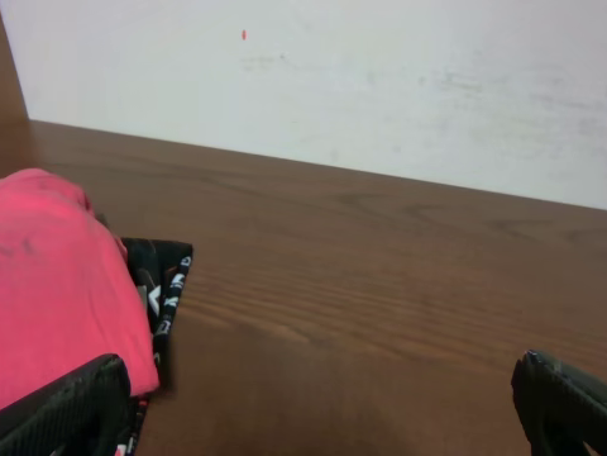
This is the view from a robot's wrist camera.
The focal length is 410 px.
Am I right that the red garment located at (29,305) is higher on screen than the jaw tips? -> Yes
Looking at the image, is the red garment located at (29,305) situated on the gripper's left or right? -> Left
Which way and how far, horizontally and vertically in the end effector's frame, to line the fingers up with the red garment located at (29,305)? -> 16.3 centimetres left, then 6.6 centimetres down
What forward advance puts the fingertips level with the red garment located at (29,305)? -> 11.4 centimetres
